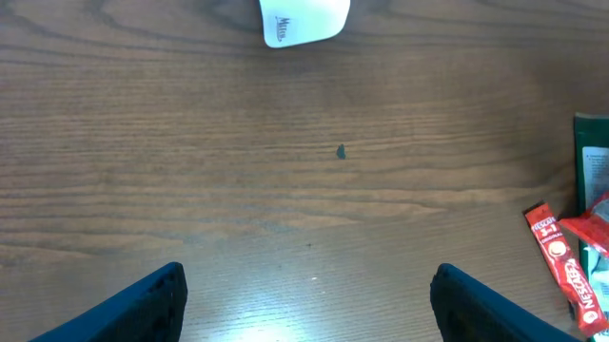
> How far in front of the tool tip does the scanner at (304, 22) sit along the gripper's pointing direction, ignoring sideways offset (meters)? Reply in plain English.
Still 0.268m.
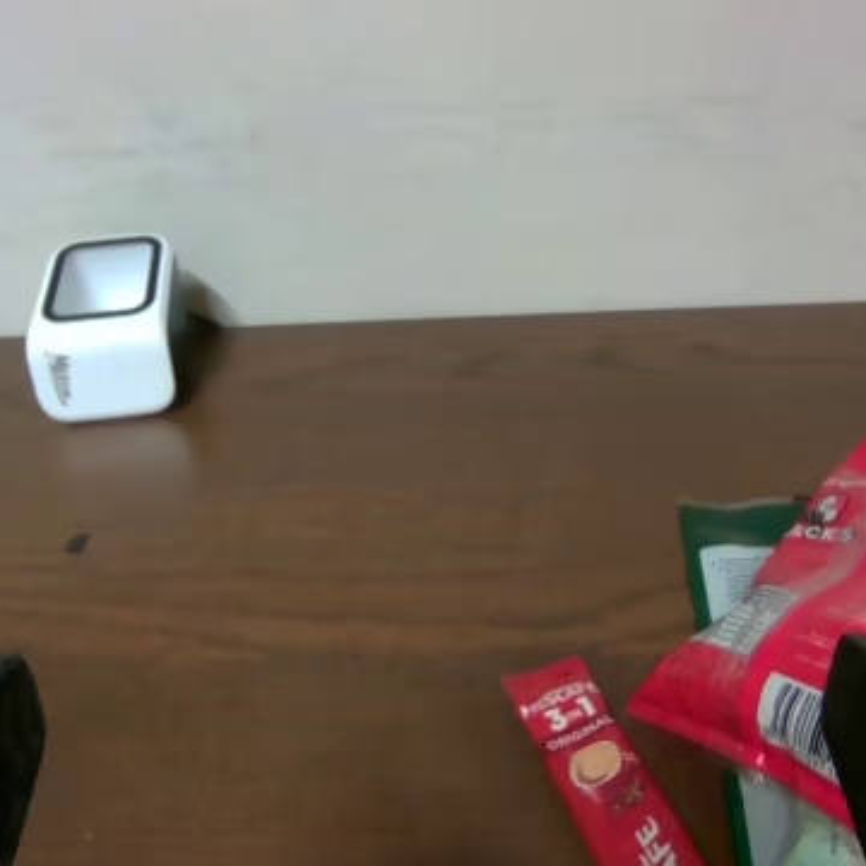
> How far in front of the tool tip does the red coffee stick at (604, 770) sit along the gripper's pointing direction, ignoring sideways offset (meters)? Reply in plain English.
Still 0.117m.
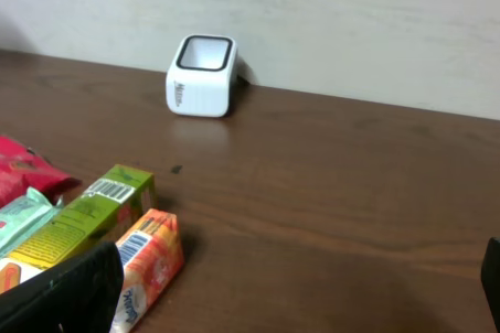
> How far in front of the tool tip does the scanner at (203, 75) sit along the gripper's pointing direction, ignoring sideways offset (meters)? Reply in plain English.
Still 0.406m.
